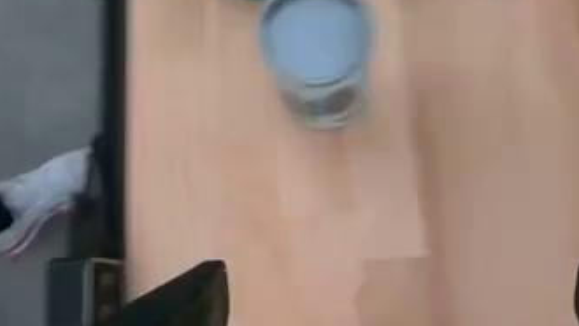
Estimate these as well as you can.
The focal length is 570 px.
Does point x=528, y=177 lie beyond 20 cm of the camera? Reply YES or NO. YES
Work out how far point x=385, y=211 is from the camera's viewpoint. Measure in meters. 0.372 m
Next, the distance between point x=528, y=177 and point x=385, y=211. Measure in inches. 3.9 in
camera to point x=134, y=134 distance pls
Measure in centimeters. 40.8 cm
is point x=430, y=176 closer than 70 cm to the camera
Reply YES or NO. YES
